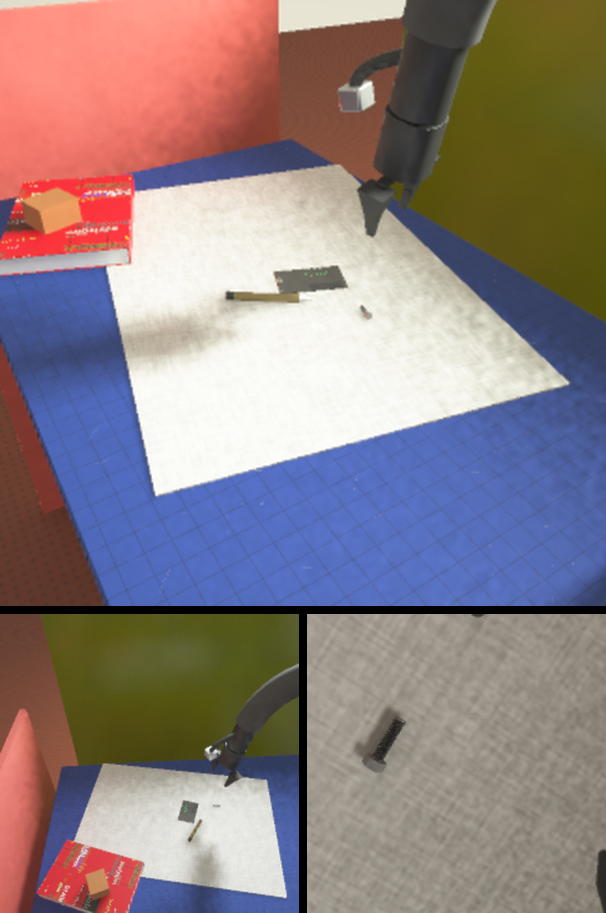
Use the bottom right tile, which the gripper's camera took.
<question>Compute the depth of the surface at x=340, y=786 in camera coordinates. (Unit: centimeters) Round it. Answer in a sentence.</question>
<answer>From where the picture was taken, the surface at x=340, y=786 is about 23 cm away.</answer>
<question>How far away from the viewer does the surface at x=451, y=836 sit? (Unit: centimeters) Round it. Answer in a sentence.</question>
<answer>Seen from the camera, the surface at x=451, y=836 lies at a depth of 24 cm.</answer>
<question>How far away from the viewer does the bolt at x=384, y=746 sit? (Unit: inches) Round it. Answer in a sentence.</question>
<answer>The range from the camera to the bolt at x=384, y=746 is 9 in.</answer>
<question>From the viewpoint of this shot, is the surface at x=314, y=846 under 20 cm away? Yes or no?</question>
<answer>no</answer>
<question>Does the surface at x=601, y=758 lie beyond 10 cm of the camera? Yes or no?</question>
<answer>yes</answer>
